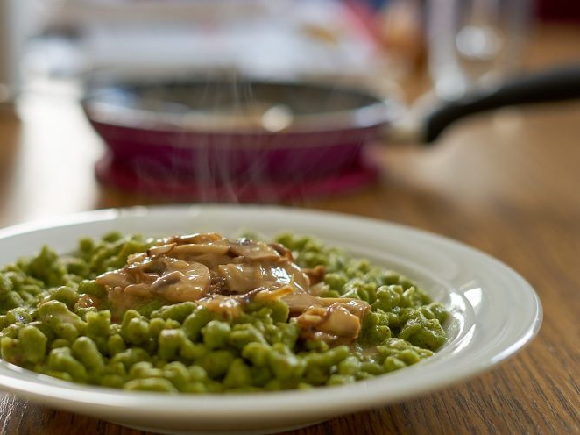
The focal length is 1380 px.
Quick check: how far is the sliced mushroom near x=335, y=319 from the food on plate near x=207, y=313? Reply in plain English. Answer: Going straight from the sliced mushroom near x=335, y=319 to the food on plate near x=207, y=313 covers 0.055 meters.
